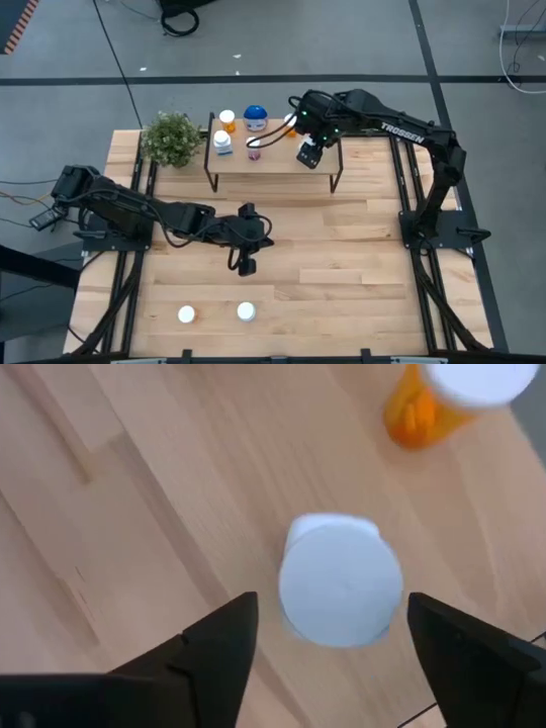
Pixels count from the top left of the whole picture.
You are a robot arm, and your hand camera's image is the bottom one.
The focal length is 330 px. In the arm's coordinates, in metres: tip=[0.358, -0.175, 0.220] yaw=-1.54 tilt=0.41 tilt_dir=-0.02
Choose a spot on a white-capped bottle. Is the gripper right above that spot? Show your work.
White-capped bottle: at (339, 578)
Spot straight below the gripper: (338, 604)
Error right in the picture ≈ -0.002 m
Error up in the picture ≈ 0.009 m
Picture right, in the arm's axes = (cos(yaw), sin(yaw)) = (cos(-1.54), sin(-1.54)) = (0.031, -1.000)
Picture up, in the arm's axes = (-sin(yaw), cos(yaw)) = (1.000, 0.031)
Move = error right * picture right + error up * picture up = -0.002 * (0.031, -1.000) + 0.009 * (1.000, 0.031) = (0.009, 0.002) m
Target = tip + move = (0.358, -0.175) + (0.009, 0.002) = (0.367, -0.173) m
Distance to move = sqrt(0.009^2 + 0.002^2) = 0.009 m
Lined up (within 0.02 m)? 0.009 < 0.02, so yes
